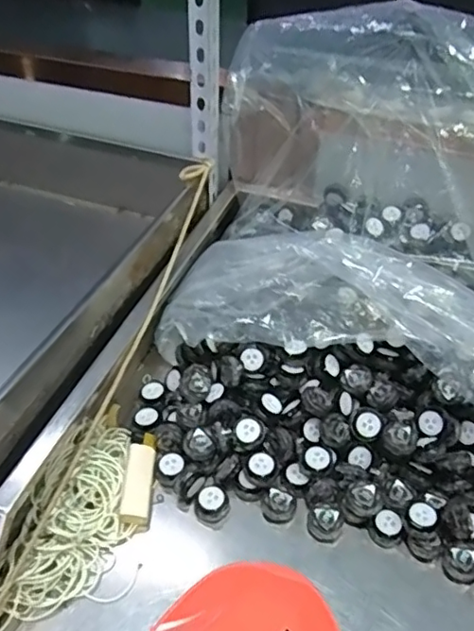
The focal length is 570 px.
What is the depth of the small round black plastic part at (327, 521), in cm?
44.7
